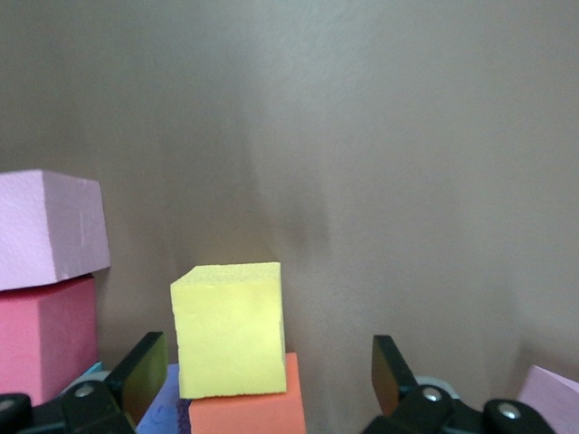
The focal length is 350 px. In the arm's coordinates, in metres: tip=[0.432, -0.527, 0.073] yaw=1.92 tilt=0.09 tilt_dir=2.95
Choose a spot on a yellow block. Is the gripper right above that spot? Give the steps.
Yellow block: pixel (228, 314)
Going straight down, the gripper lands at: (270, 351)
Error right in the picture ≈ -0.020 m
Error up in the picture ≈ 0.018 m
Picture right, in the arm's axes = (cos(yaw), sin(yaw)) = (cos(1.92), sin(1.92)) = (-0.342, 0.940)
Picture up, in the arm's axes = (-sin(yaw), cos(yaw)) = (-0.940, -0.342)
Move = error right × picture right + error up × picture up = -0.020 × (-0.342, 0.940) + 0.018 × (-0.940, -0.342) = (-0.010, -0.025) m
Target = tip + move = (0.432, -0.527) + (-0.010, -0.025) = (0.422, -0.552) m
Distance to move = √((-0.010)² + (-0.025)²) = 0.027 m
Lined up (within 0.02 m)? 0.027 ≥ 0.02, so no
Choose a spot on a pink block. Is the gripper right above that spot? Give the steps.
Pink block: pixel (47, 321)
Going straight down, the gripper lands at: (270, 351)
Error right in the picture ≈ -0.123 m
Error up in the picture ≈ 0.008 m
Picture right, in the arm's axes = (cos(yaw), sin(yaw)) = (cos(1.92), sin(1.92)) = (-0.342, 0.940)
Picture up, in the arm's axes = (-sin(yaw), cos(yaw)) = (-0.940, -0.342)
Move = error right × picture right + error up × picture up = -0.123 × (-0.342, 0.940) + 0.008 × (-0.940, -0.342) = (0.035, -0.118) m
Target = tip + move = (0.432, -0.527) + (0.035, -0.118) = (0.467, -0.645) m
Distance to move = √(0.035² + (-0.118)²) = 0.123 m
Lined up (within 0.02 m)? 0.123 ≥ 0.02, so no
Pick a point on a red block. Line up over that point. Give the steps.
Red block: pixel (276, 413)
Going straight down, the gripper lands at: (270, 351)
Error right in the picture ≈ 0.002 m
Error up in the picture ≈ -0.029 m
Picture right, in the arm's axes = (cos(yaw), sin(yaw)) = (cos(1.92), sin(1.92)) = (-0.342, 0.940)
Picture up, in the arm's axes = (-sin(yaw), cos(yaw)) = (-0.940, -0.342)
Move = error right × picture right + error up × picture up = 0.002 × (-0.342, 0.940) + (-0.029) × (-0.940, -0.342) = (0.027, 0.012) m
Target = tip + move = (0.432, -0.527) + (0.027, 0.012) = (0.459, -0.515) m
Distance to move = √(0.027² + 0.012²) = 0.030 m
Lined up to begin with (within 0.02 m)? 0.030 ≥ 0.02, so no
